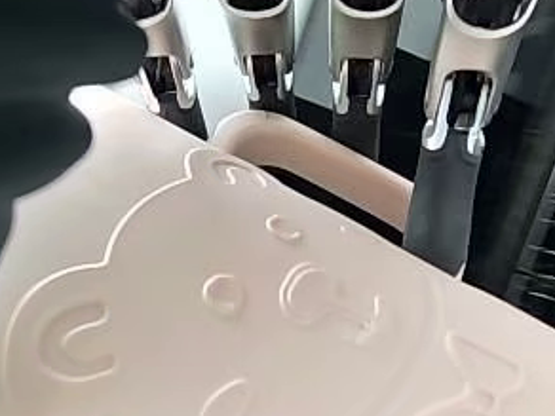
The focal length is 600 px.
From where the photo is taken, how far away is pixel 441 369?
0.107 meters

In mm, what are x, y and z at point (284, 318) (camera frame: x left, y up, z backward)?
(-1, -20, -105)

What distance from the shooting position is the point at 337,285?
111 mm

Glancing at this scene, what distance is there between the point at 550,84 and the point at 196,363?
0.210m

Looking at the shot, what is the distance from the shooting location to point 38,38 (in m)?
0.053

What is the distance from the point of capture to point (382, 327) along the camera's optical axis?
0.109 m

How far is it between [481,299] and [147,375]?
0.067 meters

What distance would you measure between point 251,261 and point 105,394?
0.111 ft

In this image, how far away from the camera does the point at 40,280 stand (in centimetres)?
9.7

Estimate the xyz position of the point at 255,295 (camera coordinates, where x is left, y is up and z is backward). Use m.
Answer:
(0.004, -0.016, -0.106)

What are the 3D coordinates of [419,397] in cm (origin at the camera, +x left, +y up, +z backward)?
(-2.5, -3.3, -10.3)

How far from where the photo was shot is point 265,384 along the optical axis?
97 mm

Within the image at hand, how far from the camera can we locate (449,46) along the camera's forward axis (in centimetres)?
11.7

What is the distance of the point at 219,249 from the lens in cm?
10.9

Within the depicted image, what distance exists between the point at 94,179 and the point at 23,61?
0.188ft

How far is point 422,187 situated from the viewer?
0.134 meters

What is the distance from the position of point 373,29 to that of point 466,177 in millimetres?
40
